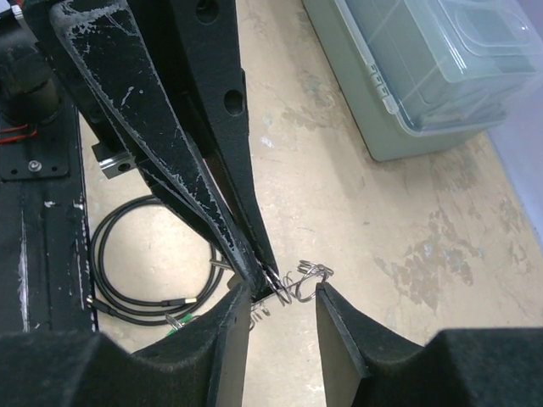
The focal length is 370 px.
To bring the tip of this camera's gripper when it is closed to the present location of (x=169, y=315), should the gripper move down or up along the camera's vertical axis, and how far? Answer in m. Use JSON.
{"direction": "down", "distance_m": 0.099}

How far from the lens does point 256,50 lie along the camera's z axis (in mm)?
622

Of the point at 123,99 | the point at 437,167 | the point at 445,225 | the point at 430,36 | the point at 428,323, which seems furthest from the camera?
the point at 437,167

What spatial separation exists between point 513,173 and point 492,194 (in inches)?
3.32

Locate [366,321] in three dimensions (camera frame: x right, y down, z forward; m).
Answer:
(0.024, 0.030, 0.091)

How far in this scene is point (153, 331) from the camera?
1.366 ft

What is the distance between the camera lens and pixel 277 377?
43.0 centimetres

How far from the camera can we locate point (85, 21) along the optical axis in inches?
4.23

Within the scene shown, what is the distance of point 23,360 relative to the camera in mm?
33

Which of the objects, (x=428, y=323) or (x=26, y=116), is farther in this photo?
(x=428, y=323)

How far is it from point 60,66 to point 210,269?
1.176 ft

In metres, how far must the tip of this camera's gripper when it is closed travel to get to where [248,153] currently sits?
0.051

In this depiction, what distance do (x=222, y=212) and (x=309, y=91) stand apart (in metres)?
0.513

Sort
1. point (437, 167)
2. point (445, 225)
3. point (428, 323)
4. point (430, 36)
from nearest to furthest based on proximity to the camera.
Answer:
point (430, 36) → point (428, 323) → point (445, 225) → point (437, 167)

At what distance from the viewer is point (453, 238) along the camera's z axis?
0.581 metres

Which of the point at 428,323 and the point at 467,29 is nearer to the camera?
the point at 467,29

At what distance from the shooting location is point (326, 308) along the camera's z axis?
10.5 centimetres

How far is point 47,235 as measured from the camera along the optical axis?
42.3cm

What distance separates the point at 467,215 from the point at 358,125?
241mm

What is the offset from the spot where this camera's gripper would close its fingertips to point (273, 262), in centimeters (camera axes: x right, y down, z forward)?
(-0.4, -0.2, 1.5)

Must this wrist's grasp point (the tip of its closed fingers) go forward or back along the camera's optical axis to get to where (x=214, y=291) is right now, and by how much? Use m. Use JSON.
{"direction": "forward", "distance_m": 0.300}

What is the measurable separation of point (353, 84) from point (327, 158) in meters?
0.131

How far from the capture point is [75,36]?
0.354 ft

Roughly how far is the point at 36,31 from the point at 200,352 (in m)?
0.108

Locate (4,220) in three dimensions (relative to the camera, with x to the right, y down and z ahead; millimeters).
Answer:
(-293, 18, 415)

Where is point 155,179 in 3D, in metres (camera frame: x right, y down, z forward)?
(-0.053, -0.011, 0.170)
